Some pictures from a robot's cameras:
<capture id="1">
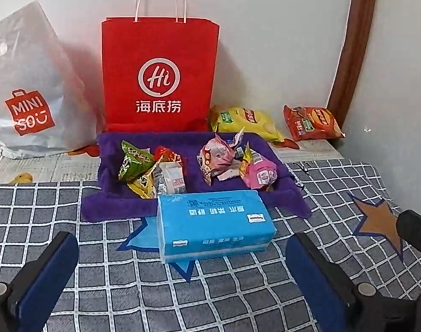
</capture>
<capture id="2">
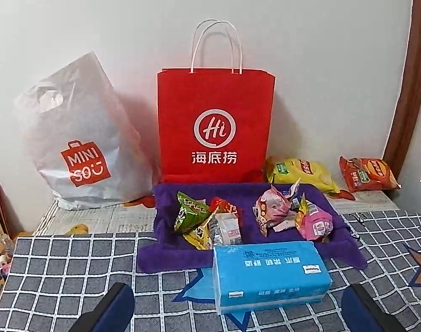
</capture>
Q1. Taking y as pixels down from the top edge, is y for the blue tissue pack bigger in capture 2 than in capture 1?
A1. Yes

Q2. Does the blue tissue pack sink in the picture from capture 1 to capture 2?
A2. Yes

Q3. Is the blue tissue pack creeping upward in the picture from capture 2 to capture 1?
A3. Yes

